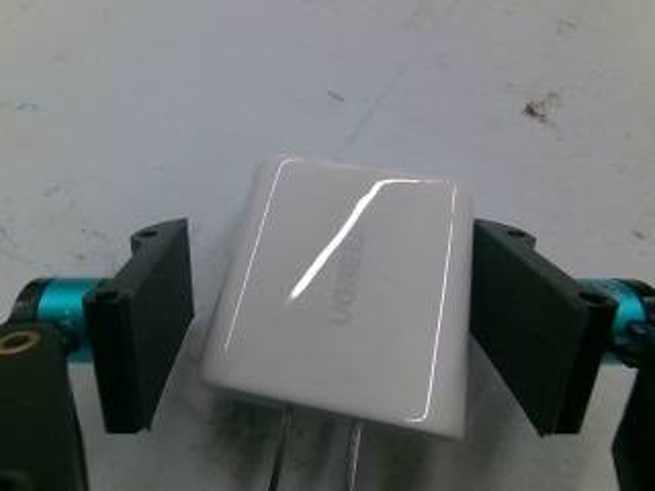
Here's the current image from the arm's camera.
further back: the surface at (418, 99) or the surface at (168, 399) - the surface at (418, 99)
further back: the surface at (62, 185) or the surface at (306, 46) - the surface at (306, 46)
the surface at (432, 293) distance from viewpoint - 0.08 m
